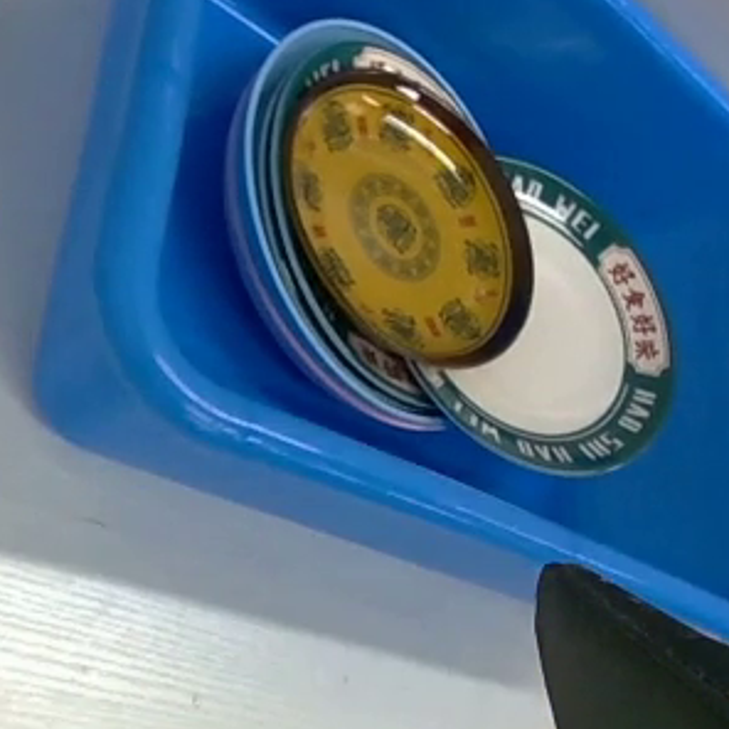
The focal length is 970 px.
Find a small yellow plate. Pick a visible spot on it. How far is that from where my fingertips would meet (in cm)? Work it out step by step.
Where the fingertips would meet: at (266, 584), depth ≈ 14.9 cm
Small yellow plate: at (400, 200), depth ≈ 45.9 cm
Ahead = object depth - fingertip depth = 45.9 - 14.9 = 31.0 cm
Right of the fingertips ≈ 5.2 cm
Down from the fingertips ≈ -14.9 cm
Straight-line distance = √(ahead² + right² + down²) = √(31.0² + 5.2² + (-14.9)²) = 34.8 cm
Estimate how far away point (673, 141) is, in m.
0.543
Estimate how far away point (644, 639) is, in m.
0.109
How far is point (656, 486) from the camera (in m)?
0.522
